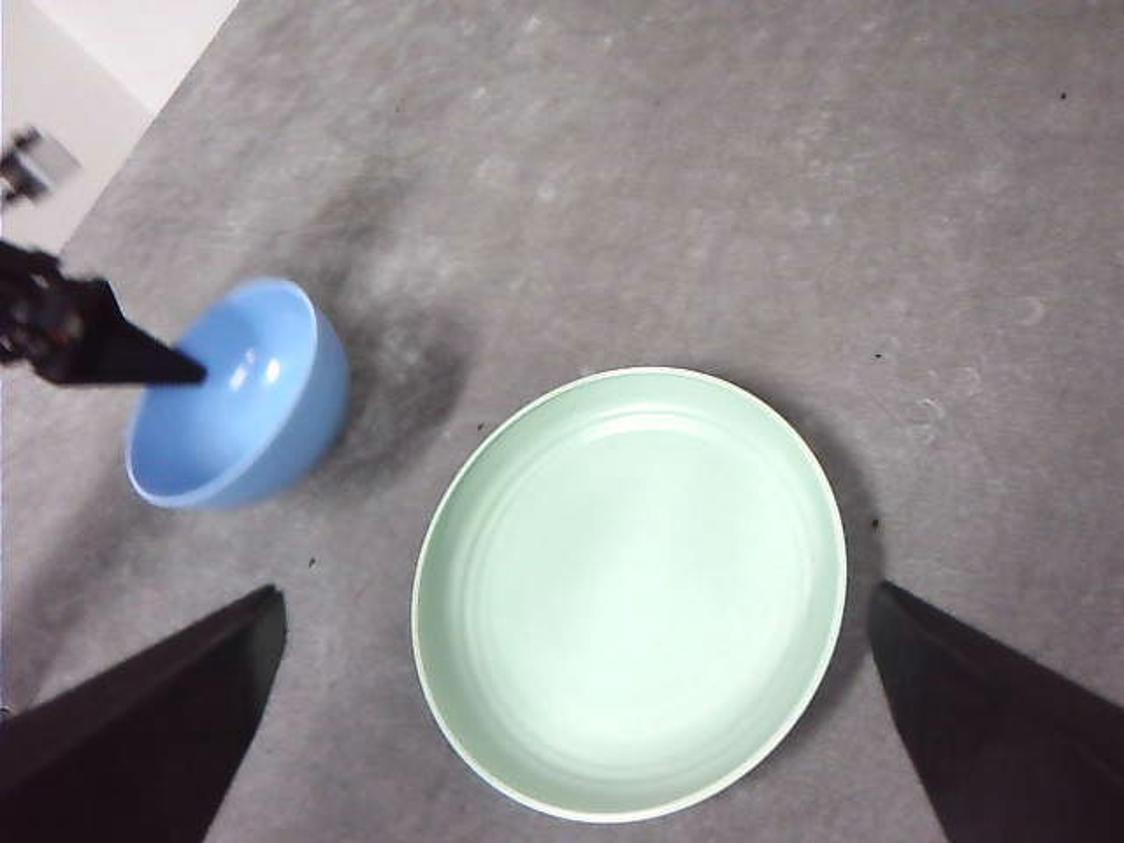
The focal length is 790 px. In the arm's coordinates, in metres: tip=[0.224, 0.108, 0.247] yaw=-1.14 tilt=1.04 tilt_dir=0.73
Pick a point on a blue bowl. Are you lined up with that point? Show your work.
Blue bowl: pixel (239, 394)
Spot straight below the gripper: (846, 812)
Offset right in the picture ≈ -0.308 m
Offset up in the picture ≈ 0.240 m
Picture right, in the arm's axes = (cos(yaw), sin(yaw)) = (cos(-1.14), sin(-1.14)) = (0.418, -0.909)
Picture up, in the arm's axes = (-sin(yaw), cos(yaw)) = (0.909, 0.418)
Move = offset right * picture right + offset up * picture up = -0.308 * (0.418, -0.909) + 0.240 * (0.909, 0.418) = (0.089, 0.380) m
New position = tip + move = (0.224, 0.108) + (0.089, 0.380) = (0.313, 0.488) m
Length of the move = sqrt(0.089^2 + 0.380^2) = 0.390 m
Lined up (within 0.02 m)? 0.390 >= 0.02, so no
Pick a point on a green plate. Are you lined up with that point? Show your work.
Green plate: pixel (627, 589)
Spot straight below the gripper: (846, 812)
Offset right in the picture ≈ -0.076 m
Offset up in the picture ≈ 0.092 m
Picture right, in the arm's axes = (cos(yaw), sin(yaw)) = (cos(-1.14), sin(-1.14)) = (0.418, -0.909)
Picture up, in the arm's axes = (-sin(yaw), cos(yaw)) = (0.909, 0.418)
Move = offset right * picture right + offset up * picture up = -0.076 * (0.418, -0.909) + 0.092 * (0.909, 0.418) = (0.052, 0.108) m
New position = tip + move = (0.224, 0.108) + (0.052, 0.108) = (0.276, 0.216) m
Length of the move = sqrt(0.052^2 + 0.108^2) = 0.120 m
Lined up (within 0.02 m)? 0.120 >= 0.02, so no
